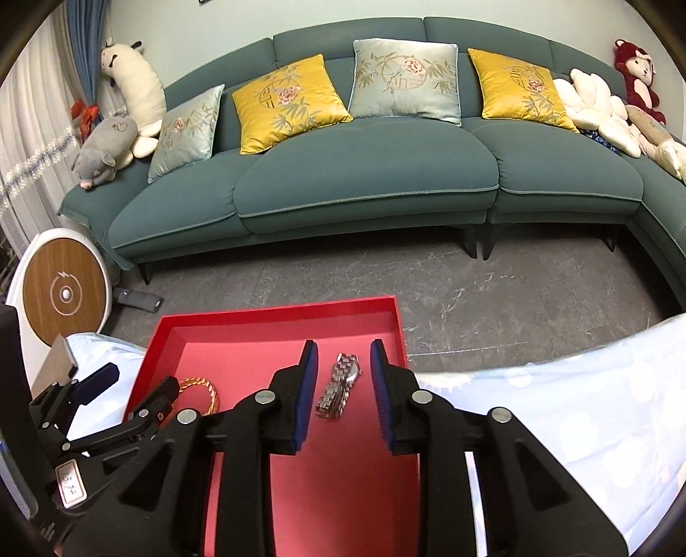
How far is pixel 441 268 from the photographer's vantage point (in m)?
0.811

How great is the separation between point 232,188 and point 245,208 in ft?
0.283

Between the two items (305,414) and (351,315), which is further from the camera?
(351,315)

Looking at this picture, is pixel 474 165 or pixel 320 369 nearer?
pixel 320 369

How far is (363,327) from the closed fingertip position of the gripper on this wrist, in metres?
0.099

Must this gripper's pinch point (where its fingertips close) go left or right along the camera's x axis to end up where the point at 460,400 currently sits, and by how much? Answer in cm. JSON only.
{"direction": "right", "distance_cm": 9.0}

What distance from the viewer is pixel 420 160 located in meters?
0.576

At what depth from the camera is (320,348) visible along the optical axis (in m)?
0.233

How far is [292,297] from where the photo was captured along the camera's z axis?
84.0cm

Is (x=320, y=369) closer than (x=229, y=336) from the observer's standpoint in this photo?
Yes

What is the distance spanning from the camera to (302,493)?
0.472 feet

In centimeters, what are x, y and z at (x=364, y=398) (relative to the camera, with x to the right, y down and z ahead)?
(1.7, 9.6, 19.3)

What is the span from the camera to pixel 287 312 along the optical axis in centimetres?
21.9

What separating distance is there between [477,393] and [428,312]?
54.3 cm

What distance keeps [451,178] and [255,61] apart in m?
1.107

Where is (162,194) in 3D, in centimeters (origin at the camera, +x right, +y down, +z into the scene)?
(-65.9, -30.4, 76.6)

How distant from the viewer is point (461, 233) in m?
0.911

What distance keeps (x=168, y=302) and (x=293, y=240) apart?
0.611 meters

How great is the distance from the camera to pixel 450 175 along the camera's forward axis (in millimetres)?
561

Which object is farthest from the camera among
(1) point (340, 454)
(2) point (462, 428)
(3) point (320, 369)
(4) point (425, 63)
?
(4) point (425, 63)

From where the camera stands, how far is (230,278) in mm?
971

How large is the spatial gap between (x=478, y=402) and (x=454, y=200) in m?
0.540

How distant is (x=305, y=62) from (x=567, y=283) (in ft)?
4.247

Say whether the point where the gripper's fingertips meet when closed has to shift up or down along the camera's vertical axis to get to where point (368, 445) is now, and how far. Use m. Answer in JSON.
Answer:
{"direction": "down", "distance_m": 0.087}

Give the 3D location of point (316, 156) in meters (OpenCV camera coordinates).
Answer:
(-0.073, -0.331, 0.662)

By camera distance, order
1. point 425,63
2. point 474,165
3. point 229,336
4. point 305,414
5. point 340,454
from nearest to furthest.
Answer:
point 305,414 → point 340,454 → point 229,336 → point 474,165 → point 425,63

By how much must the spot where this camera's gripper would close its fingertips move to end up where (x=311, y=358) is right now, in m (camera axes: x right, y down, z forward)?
(-0.015, -0.002, -0.021)
